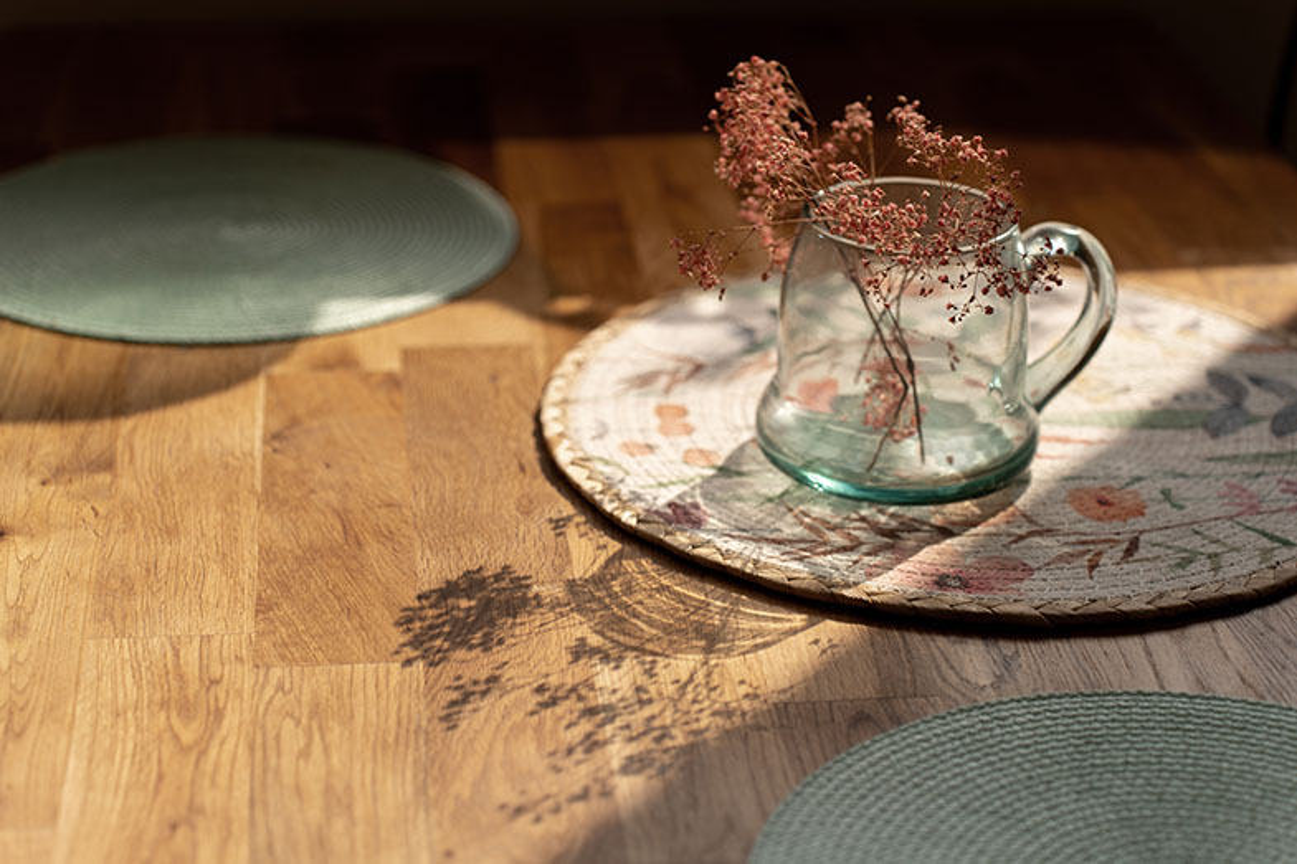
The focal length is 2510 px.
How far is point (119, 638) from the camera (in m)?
0.986
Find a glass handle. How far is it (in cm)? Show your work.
Pixel: (1089, 316)
Edge pixels: (1041, 407), (1081, 228)
Size in the image = √((1081 − 1041)² + (407 − 228)²) = 183 px
Real size ≈ 7.8 cm
Distance from the camera = focal length × real size ÷ size in the image = 2510 × 7.8 ÷ 183 = 107.0 cm
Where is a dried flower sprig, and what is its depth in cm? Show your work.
Pixel: (864, 218)
Edge pixels: (716, 96), (993, 311)
Size in the image = √((993 − 716)² + (311 − 96)²) = 351 px
Real size ≈ 14.2 cm
Distance from the camera = focal length × real size ÷ size in the image = 2510 × 14.2 ÷ 351 = 101.5 cm
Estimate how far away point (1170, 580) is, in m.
1.016
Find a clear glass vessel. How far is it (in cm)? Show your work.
Pixel: (916, 369)
Edge pixels: (757, 422), (1114, 299)
Size in the image = √((1114 − 757)² + (422 − 299)²) = 378 px
Real size ≈ 16.0 cm
Distance from the camera = focal length × real size ÷ size in the image = 2510 × 16.0 ÷ 378 = 106.2 cm
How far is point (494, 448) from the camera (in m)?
1.122
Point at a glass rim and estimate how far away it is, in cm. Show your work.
Pixel: (899, 182)
Edge pixels: (807, 202), (1016, 222)
Size in the image = √((1016 − 807)² + (222 − 202)²) = 210 px
Real size ≈ 8.7 cm
Distance from the camera = focal length × real size ÷ size in the image = 2510 × 8.7 ÷ 210 = 104.0 cm
